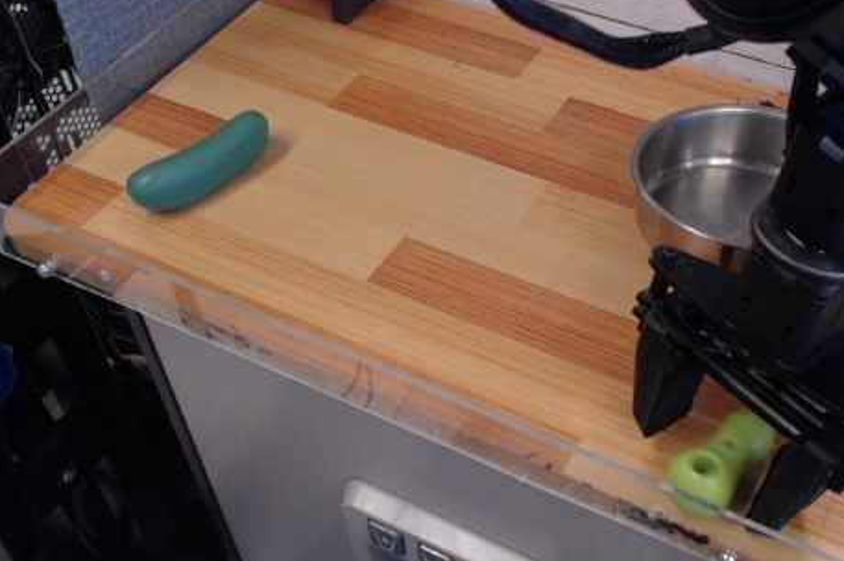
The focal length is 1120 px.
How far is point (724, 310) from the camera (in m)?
0.36
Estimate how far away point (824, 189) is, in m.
0.31
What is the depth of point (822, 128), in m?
0.31
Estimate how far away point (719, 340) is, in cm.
38.0
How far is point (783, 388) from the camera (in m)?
0.37
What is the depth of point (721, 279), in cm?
37.6
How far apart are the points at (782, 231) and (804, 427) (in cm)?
7.0
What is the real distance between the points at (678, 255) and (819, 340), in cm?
5.9
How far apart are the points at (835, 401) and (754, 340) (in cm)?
3.0
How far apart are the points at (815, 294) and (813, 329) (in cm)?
1.3
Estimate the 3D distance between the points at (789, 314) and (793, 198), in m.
0.04
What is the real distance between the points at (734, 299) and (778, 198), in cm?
4.1
